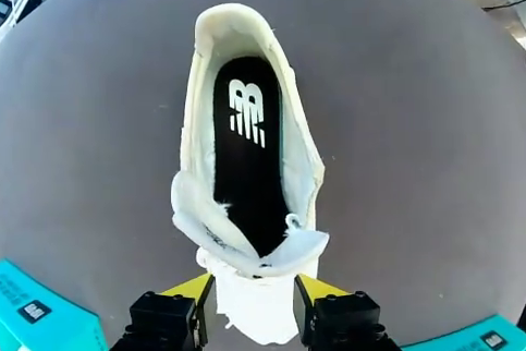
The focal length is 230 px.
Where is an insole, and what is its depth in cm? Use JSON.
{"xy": [247, 86], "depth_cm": 18.1}
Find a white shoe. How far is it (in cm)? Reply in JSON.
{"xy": [244, 188], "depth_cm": 19.6}
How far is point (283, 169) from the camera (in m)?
0.19
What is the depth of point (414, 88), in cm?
21.1
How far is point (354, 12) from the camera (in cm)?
20.9
